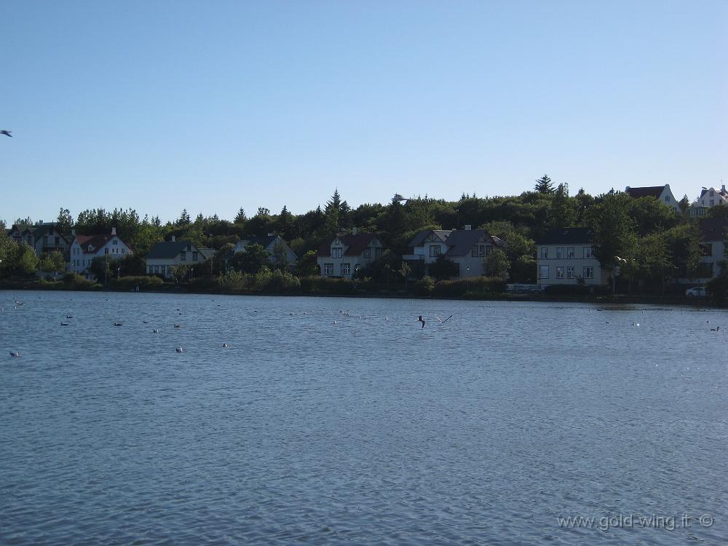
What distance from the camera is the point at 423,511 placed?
43.7 ft

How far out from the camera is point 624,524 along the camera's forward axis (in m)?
12.8

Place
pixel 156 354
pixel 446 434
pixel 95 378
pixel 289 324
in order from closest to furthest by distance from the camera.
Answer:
pixel 446 434, pixel 95 378, pixel 156 354, pixel 289 324

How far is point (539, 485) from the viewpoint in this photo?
48.6 feet

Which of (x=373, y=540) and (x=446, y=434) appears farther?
(x=446, y=434)

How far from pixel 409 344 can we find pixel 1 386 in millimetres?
22499

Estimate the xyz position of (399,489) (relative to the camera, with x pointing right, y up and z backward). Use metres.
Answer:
(0.66, -4.06, -14.46)

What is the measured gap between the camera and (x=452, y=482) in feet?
49.1

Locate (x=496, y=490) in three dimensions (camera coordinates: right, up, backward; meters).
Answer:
(2.51, -4.10, -14.55)

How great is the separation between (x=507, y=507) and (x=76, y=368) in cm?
2174

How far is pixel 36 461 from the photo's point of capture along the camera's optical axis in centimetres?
1576

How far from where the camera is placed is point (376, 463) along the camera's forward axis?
16.2 m

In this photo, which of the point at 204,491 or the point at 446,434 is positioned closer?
the point at 204,491

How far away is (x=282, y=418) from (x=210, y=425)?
6.55 ft

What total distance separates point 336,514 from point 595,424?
9.78m

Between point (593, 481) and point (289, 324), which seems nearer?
point (593, 481)

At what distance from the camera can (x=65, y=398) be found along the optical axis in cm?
2300

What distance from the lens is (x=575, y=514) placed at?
43.5 feet

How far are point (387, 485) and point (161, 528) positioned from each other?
438cm

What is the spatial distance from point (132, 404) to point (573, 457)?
12590 millimetres

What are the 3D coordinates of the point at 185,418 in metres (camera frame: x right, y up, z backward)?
(-4.71, -3.85, -20.34)

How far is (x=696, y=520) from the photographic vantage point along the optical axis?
1294cm

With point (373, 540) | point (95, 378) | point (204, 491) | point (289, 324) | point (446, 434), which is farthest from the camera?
point (289, 324)
